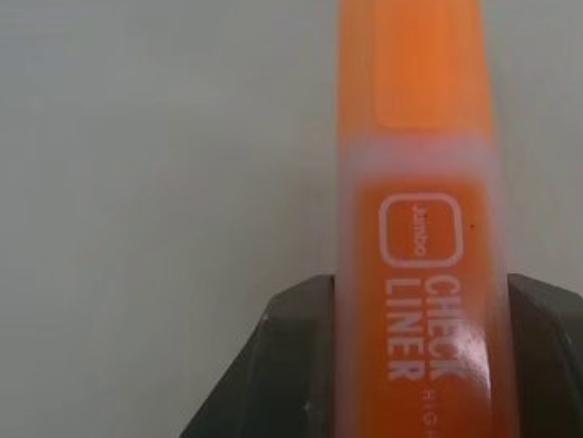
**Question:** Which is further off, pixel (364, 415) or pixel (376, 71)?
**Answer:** pixel (376, 71)

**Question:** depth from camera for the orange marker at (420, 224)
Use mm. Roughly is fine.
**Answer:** 85 millimeters

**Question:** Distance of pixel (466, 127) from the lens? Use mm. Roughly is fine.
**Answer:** 93 millimeters

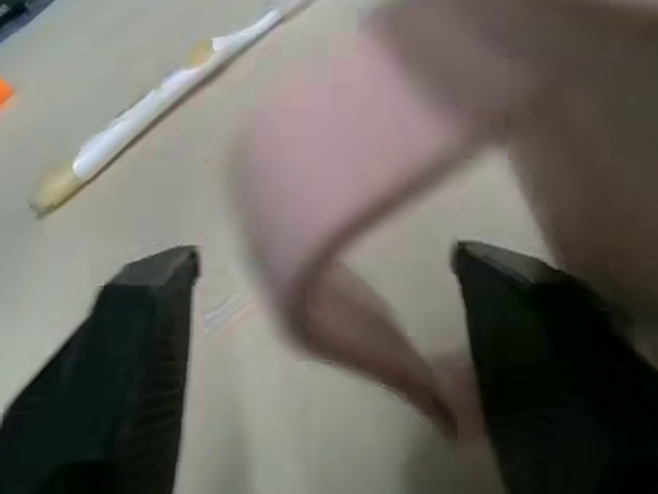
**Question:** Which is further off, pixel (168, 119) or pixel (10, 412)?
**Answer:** pixel (168, 119)

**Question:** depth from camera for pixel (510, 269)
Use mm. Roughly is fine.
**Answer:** 84 millimeters

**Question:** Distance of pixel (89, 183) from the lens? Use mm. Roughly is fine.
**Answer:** 272 millimeters

